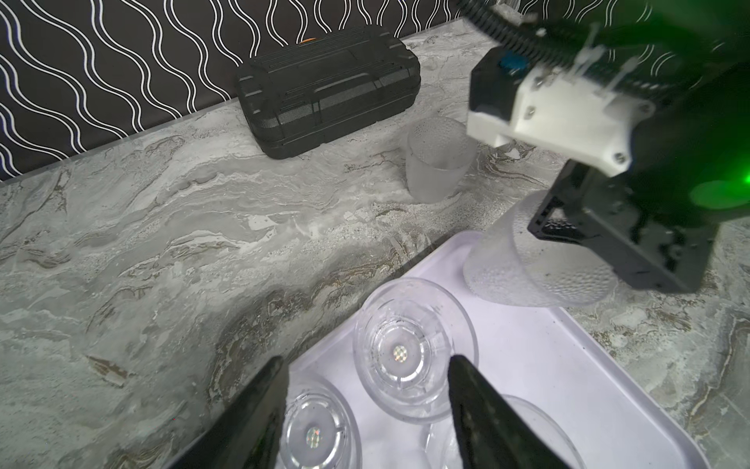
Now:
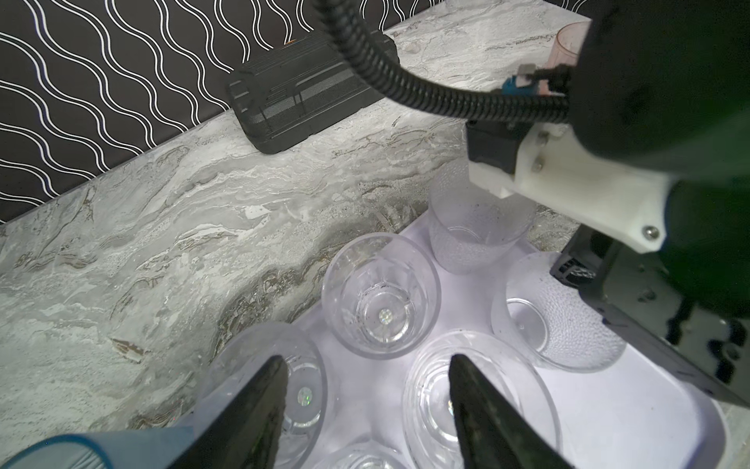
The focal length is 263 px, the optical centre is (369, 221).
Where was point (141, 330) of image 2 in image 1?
[125, 349]
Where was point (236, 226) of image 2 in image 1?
[237, 236]
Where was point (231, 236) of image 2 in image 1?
[232, 248]
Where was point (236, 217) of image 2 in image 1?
[237, 227]
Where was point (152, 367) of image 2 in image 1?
[137, 393]
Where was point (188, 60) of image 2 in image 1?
[190, 42]
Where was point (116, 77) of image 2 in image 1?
[105, 51]
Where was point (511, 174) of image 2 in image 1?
moved
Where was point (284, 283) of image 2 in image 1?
[291, 307]
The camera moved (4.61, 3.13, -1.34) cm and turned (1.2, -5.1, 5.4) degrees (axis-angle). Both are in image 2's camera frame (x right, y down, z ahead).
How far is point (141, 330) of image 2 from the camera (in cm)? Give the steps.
Same point in image 1: (125, 349)
Lens distortion: small, but non-square pixels can throw off triangulation
Depth ≈ 28.4 cm
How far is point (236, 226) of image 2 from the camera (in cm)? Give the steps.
Same point in image 1: (237, 236)
Lens distortion: small
Corrected for the turn = (237, 236) rotated by (-1.2, 5.1, -5.4) degrees = (267, 252)
Parallax in x = 267 − 236 = 31 px
Pixels from centre = 267 − 369 = -102 px
Depth = (focal length × move right − pixels from centre × move ahead) ÷ parallax = (263 × 4.61 − (-102) × (-1.34)) ÷ 31 = (1212.43 − 136.68) ÷ 31 = 1075.75 ÷ 31 = 34.7 cm
